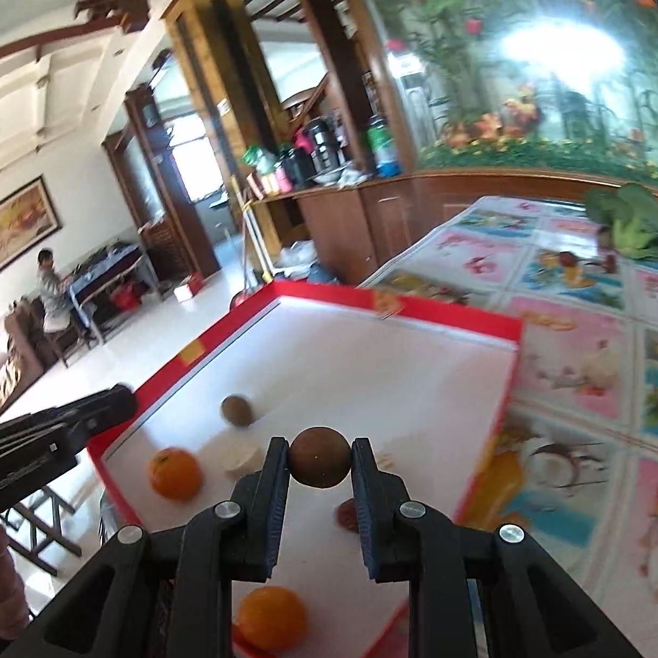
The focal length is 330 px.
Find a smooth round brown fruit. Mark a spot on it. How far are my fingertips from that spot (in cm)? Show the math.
Where the fingertips would meet: pixel (322, 452), depth ~ 12.9 cm
Smooth round brown fruit: pixel (318, 454), depth ~ 10.9 cm
Forward = object depth - fingertip depth = 10.9 - 12.9 = -2.0 cm
Right of the fingertips ~ -0.1 cm
Down from the fingertips ~ -0.5 cm
Straight-line distance = sqrt(forward**2 + right**2 + down**2) = sqrt((-2.0)**2 + (-0.1)**2 + (-0.5)**2) = 2.1 cm
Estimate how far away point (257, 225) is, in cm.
200.5
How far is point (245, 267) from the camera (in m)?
2.19
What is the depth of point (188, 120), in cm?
370.3
